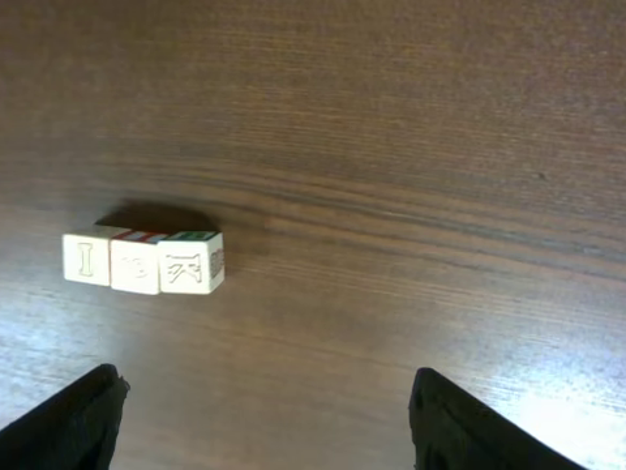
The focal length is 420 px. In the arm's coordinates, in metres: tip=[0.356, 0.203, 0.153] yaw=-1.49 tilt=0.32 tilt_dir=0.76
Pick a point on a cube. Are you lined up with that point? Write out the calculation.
Cube: pixel (191, 252)
Going straight down, the gripper lands at: (319, 244)
Offset right in the picture ~ -0.069 m
Offset up in the picture ~ -0.002 m
Picture right, in the arm's axes = (cos(yaw), sin(yaw)) = (cos(-1.49), sin(-1.49)) = (0.081, -0.997)
Picture up, in the arm's axes = (-sin(yaw), cos(yaw)) = (0.997, 0.081)
Move = offset right * picture right + offset up * picture up = -0.069 * (0.081, -0.997) + (-0.002) * (0.997, 0.081) = (-0.008, 0.069) m
New position = tip + move = (0.356, 0.203) + (-0.008, 0.069) = (0.348, 0.272) m
Distance to move = sqrt((-0.008)**2 + 0.069**2) = 0.069 m
Lined up (within 0.02 m)? 0.069 >= 0.02, so no
